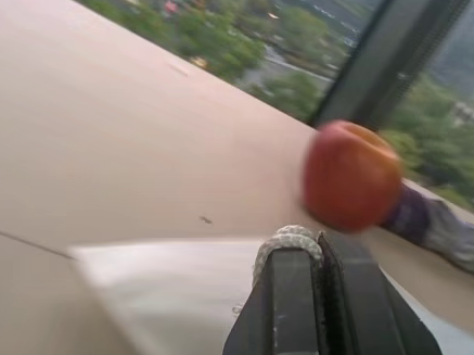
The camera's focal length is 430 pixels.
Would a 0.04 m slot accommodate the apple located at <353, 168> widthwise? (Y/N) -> N.
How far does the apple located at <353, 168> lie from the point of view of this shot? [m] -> 0.320 m.
